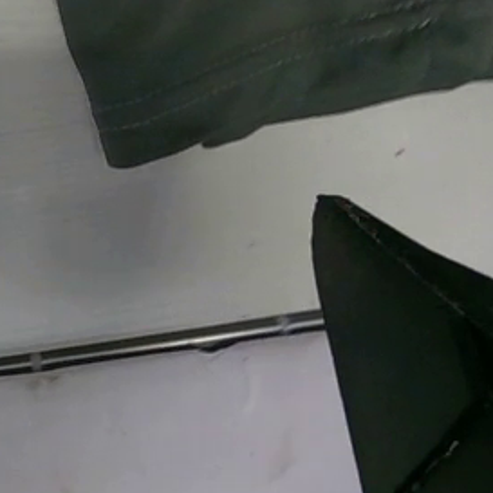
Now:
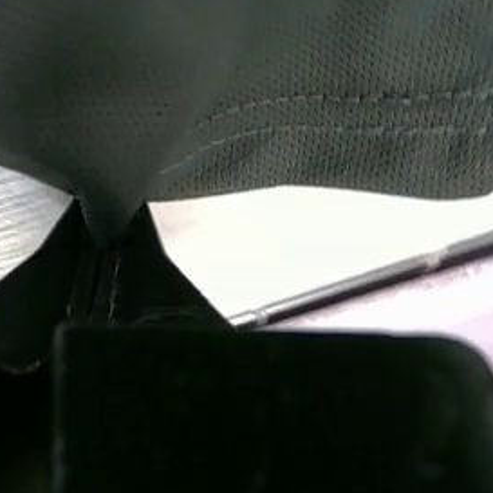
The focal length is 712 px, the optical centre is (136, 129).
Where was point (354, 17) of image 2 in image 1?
out of view
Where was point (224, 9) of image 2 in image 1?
out of view
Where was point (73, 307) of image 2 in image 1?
on the gripper
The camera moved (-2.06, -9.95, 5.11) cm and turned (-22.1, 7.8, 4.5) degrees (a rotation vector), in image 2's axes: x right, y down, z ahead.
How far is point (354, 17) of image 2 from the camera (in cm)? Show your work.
Same point in image 1: out of view, so can't triangulate
Depth by eye ≈ 12.3 cm
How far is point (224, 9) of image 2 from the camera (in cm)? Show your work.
Same point in image 1: out of view, so can't triangulate
Depth by eye ≈ 11.2 cm
